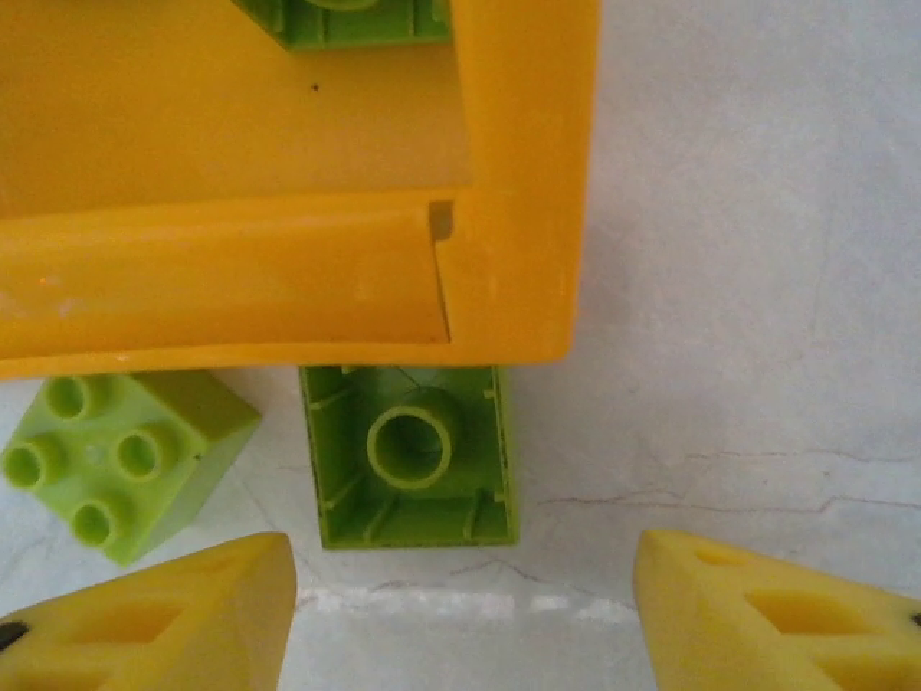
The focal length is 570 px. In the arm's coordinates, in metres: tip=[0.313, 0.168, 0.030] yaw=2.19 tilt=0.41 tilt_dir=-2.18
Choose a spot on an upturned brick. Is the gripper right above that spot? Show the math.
Upturned brick: pixel (413, 455)
Spot straight below the gripper: (462, 560)
Gap right in the image ≈ -0.008 m
Gap up in the image ≈ 0.016 m
Image right, in the arm's axes = (cos(yaw), sin(yaw)) = (cos(2.19), sin(2.19)) = (-0.580, 0.814)
Image up, in the arm's axes = (-sin(yaw), cos(yaw)) = (-0.814, -0.580)
Move = gap right × image right + gap up × image up = -0.008 × (-0.580, 0.814) + 0.016 × (-0.814, -0.580) = (-0.008, -0.016) m
Target = tip + move = (0.313, 0.168) + (-0.008, -0.016) = (0.305, 0.152) m
Length of the move = √((-0.008)² + (-0.016)²) = 0.018 m
Lined up (within 0.02 m)? 0.018 < 0.02, so yes
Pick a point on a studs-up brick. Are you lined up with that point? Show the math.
Studs-up brick: pixel (123, 461)
Spot straight below the gripper: (462, 560)
Gap right in the image ≈ -0.057 m
Gap up in the image ≈ 0.016 m
Image right, in the arm's axes = (cos(yaw), sin(yaw)) = (cos(2.19), sin(2.19)) = (-0.580, 0.814)
Image up, in the arm's axes = (-sin(yaw), cos(yaw)) = (-0.814, -0.580)
Move = gap right × image right + gap up × image up = -0.057 × (-0.580, 0.814) + 0.016 × (-0.814, -0.580) = (0.020, -0.056) m
Target = tip + move = (0.313, 0.168) + (0.020, -0.056) = (0.333, 0.112) m
Length of the move = √(0.020² + (-0.056)²) = 0.059 m
Lined up (within 0.02 m)? 0.059 ≥ 0.02, so no
